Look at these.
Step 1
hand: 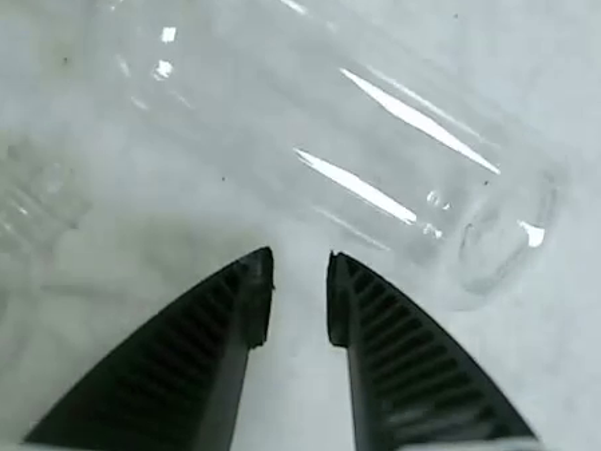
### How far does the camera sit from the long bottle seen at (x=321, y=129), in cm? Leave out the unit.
15.3

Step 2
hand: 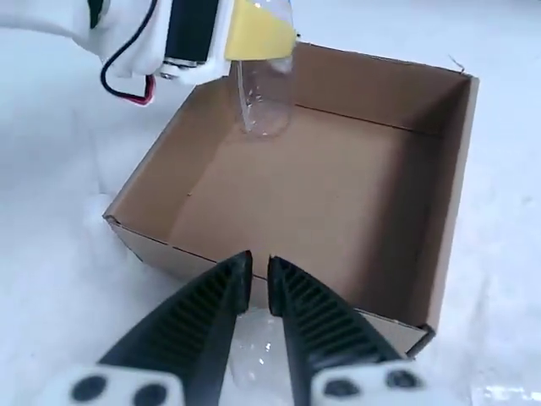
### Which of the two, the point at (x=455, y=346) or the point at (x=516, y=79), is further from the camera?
point at (x=516, y=79)

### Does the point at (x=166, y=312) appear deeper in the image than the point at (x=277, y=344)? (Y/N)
N

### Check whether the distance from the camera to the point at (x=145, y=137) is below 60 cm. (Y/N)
Y

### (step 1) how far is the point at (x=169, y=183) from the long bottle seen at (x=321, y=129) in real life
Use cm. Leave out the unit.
4.0

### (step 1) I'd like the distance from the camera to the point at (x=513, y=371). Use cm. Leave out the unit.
15.8

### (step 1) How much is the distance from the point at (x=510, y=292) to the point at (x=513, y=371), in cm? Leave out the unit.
2.0

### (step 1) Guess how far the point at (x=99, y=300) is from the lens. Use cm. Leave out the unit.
14.0

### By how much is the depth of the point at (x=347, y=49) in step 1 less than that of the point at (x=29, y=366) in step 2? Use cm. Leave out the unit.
5.2

